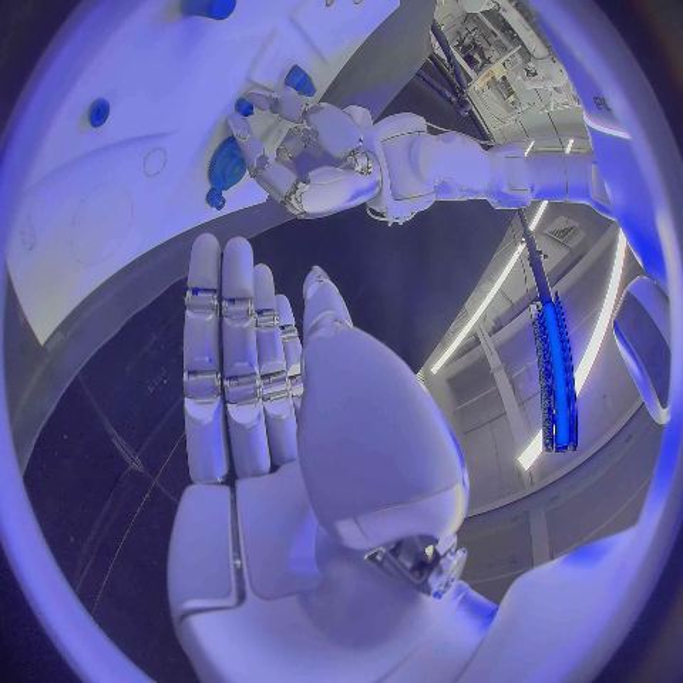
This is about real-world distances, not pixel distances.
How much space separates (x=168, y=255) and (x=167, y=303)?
61.5 cm

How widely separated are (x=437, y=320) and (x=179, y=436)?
1.49 meters

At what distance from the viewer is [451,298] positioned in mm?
1129

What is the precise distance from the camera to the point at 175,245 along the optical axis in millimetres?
193

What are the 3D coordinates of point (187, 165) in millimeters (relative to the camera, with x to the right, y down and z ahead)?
(-151, -144, 129)

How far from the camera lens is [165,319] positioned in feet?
1.91

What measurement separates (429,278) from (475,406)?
1907 mm

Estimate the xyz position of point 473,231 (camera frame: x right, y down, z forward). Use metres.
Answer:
(0.854, -0.544, 0.927)

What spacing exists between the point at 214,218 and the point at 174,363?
0.58 m

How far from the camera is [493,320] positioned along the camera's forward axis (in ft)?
7.82

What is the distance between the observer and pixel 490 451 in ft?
5.26

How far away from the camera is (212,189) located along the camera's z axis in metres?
0.18

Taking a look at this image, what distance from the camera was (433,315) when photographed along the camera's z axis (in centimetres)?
119.5

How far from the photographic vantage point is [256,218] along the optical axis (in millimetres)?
366

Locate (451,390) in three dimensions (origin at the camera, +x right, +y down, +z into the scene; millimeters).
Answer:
(1798, 612, 2588)

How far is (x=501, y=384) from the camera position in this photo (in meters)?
1.58

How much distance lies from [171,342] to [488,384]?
3.07 meters

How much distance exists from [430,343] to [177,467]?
152.6cm

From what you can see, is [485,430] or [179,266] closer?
[179,266]

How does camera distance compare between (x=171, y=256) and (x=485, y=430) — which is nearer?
(x=171, y=256)
